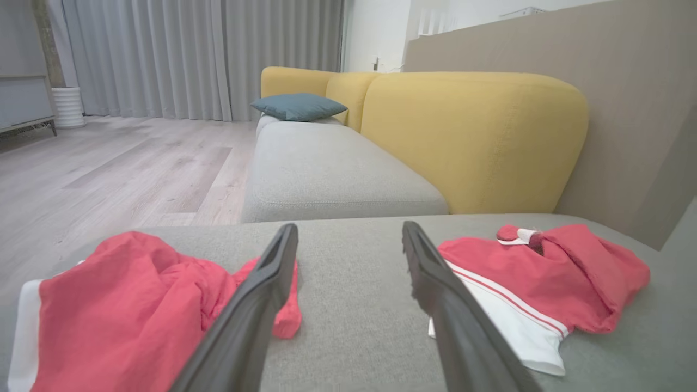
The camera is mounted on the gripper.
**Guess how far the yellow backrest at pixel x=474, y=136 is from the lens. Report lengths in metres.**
around 0.72m

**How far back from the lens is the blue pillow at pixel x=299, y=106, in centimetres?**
around 164cm

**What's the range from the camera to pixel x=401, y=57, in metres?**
around 1.81m

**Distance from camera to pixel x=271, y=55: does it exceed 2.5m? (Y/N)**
Y

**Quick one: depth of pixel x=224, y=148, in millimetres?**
around 2246mm

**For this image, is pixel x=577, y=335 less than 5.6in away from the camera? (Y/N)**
N

